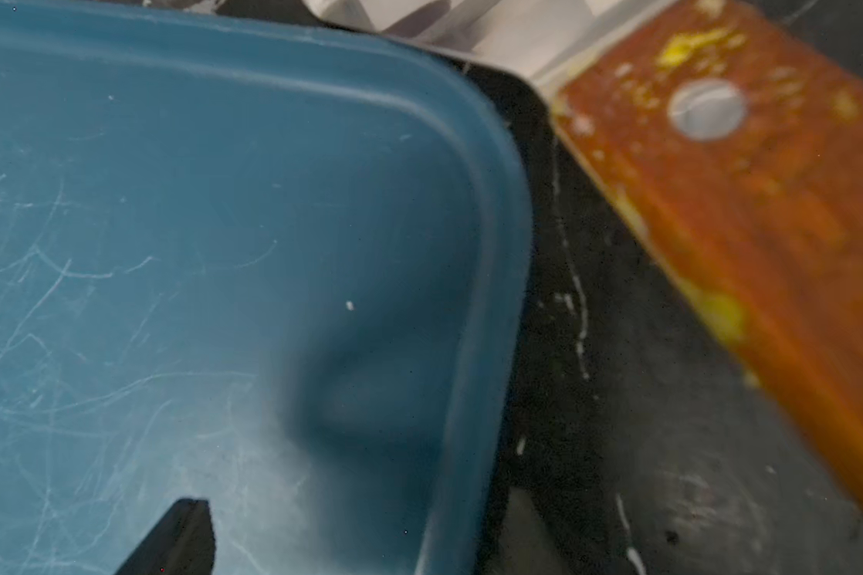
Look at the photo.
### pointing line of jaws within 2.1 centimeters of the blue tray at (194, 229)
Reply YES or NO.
NO

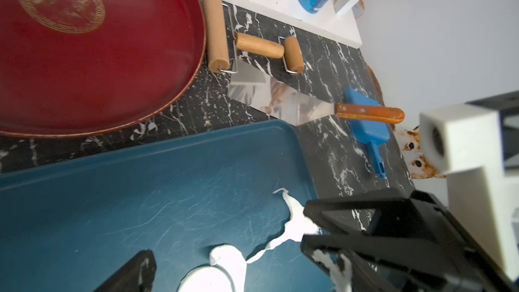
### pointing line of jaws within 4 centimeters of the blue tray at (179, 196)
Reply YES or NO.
NO

